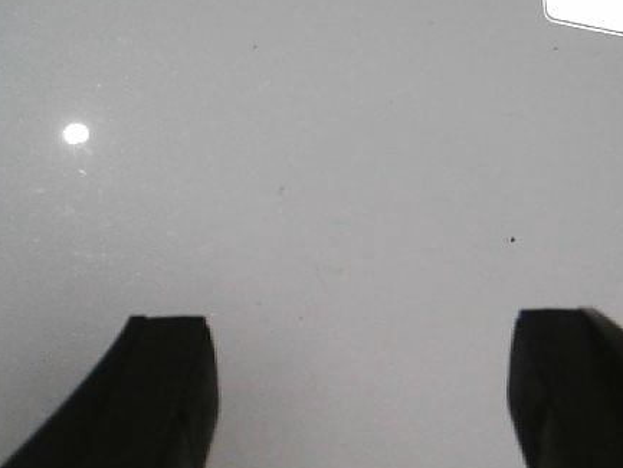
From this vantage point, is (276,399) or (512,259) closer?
(276,399)

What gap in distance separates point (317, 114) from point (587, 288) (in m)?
0.205

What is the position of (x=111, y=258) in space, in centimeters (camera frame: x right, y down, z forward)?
(-11.1, 1.3, 40.6)

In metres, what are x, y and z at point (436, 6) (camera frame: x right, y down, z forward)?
(0.095, -0.172, 0.523)

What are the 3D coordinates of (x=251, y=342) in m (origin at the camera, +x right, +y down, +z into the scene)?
(-0.033, 0.059, 0.397)

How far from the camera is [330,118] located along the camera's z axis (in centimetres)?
46.6

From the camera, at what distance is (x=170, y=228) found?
16.45 inches

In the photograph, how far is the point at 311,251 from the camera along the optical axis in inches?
16.71

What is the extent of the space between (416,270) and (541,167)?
12.3 cm

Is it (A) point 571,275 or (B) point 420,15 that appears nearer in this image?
(A) point 571,275

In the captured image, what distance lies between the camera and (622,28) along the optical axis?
0.542 m

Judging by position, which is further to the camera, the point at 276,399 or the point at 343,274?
the point at 343,274

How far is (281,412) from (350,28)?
0.272 metres

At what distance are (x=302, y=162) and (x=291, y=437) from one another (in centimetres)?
16.5

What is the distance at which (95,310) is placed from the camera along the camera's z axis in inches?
15.48

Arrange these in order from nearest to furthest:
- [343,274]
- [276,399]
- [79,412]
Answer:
[79,412] < [276,399] < [343,274]

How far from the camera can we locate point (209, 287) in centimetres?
40.7

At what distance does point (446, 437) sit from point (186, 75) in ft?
0.896

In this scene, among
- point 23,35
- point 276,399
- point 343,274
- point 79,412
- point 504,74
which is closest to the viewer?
point 79,412

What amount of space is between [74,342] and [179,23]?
8.78 inches

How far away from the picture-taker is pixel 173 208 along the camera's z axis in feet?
1.388

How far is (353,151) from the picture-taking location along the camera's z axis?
0.458 metres

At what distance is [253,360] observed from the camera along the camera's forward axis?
39.4 centimetres
